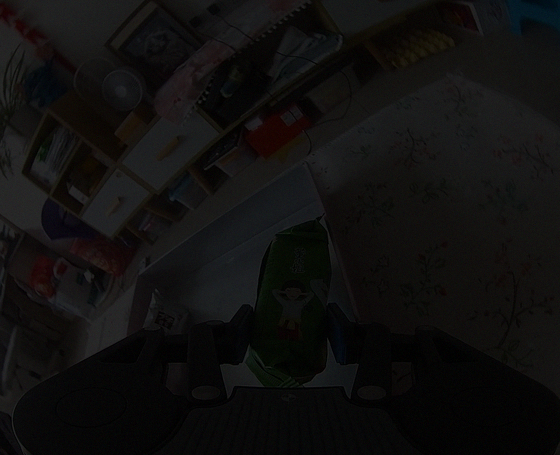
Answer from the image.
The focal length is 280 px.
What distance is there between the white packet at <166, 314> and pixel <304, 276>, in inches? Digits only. 8.1
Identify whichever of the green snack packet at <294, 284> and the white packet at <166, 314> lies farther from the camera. white packet
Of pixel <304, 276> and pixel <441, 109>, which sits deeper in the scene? pixel <441, 109>
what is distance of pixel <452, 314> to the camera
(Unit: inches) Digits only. 5.6
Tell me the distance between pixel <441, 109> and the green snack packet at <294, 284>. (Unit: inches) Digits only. 9.5
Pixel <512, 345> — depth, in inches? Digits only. 4.3
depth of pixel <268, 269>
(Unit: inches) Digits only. 5.1
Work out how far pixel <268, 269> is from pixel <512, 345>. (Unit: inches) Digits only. 5.7
